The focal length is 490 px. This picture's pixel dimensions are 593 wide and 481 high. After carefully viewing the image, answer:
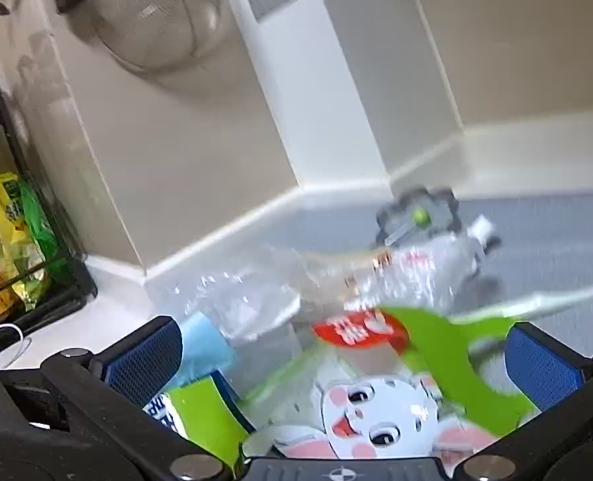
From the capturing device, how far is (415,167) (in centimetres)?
52.0

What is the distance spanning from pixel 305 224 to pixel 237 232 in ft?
0.255

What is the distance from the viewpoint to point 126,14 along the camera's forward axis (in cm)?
46.0

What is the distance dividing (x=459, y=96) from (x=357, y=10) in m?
0.164

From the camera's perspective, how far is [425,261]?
0.327 meters

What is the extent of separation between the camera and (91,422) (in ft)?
0.233

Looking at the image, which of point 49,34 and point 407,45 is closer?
point 49,34

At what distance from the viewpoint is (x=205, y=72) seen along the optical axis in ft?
1.796

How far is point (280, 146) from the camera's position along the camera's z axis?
605 millimetres

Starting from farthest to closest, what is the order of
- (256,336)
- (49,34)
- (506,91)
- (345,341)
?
(506,91) > (49,34) > (256,336) > (345,341)

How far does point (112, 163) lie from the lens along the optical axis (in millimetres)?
494

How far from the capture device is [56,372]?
0.280ft

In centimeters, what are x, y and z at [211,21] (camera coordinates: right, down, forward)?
(-10.0, -24.5, 52.2)

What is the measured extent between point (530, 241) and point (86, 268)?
2.149 ft

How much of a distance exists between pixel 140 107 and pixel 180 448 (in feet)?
1.633

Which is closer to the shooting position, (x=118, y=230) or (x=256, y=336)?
(x=256, y=336)

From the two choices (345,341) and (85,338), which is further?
(85,338)

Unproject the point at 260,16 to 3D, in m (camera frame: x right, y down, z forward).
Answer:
(-0.046, -0.255, 0.533)

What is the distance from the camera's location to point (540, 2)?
42.2 cm

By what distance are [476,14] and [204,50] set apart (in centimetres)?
31.2

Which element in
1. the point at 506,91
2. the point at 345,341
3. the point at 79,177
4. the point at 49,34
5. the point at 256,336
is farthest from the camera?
the point at 79,177

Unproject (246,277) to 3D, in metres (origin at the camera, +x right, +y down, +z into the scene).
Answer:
(-0.034, 0.025, 0.332)

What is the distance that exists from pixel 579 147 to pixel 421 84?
191 millimetres
